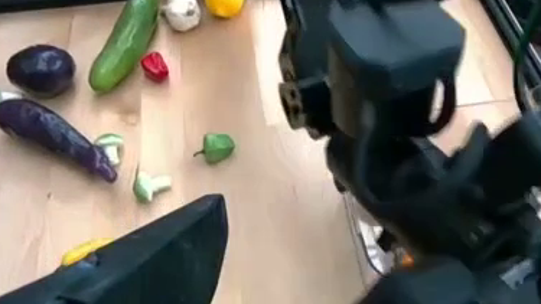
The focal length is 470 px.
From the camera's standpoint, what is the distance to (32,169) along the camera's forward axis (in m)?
0.547

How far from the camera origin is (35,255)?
493 mm

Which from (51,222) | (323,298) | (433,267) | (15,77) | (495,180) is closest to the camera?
(433,267)

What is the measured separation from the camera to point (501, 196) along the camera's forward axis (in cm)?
21.0

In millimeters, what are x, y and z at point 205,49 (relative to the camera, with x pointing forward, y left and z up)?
(627, 82, 133)

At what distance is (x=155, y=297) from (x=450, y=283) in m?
0.132

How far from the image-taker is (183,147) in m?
0.547

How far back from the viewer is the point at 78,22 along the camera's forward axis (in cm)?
67.7

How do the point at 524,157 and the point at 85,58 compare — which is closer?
the point at 524,157

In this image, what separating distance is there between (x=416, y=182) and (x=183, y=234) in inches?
7.04

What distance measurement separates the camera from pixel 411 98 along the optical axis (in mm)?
223

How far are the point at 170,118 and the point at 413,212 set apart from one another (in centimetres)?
38.9

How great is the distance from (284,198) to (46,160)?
263 millimetres

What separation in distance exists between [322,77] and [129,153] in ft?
1.028

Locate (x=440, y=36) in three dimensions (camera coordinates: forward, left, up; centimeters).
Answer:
(21.1, -8.0, 5.4)

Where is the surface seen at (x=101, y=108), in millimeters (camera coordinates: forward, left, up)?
(584, 194, 51)

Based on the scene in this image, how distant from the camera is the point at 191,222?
94 mm

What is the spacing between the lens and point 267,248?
1.560 ft

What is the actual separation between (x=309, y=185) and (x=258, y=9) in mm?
288

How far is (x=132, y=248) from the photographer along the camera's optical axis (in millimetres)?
83

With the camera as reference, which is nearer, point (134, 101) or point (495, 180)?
point (495, 180)

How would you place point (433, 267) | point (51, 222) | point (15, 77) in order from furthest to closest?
1. point (15, 77)
2. point (51, 222)
3. point (433, 267)
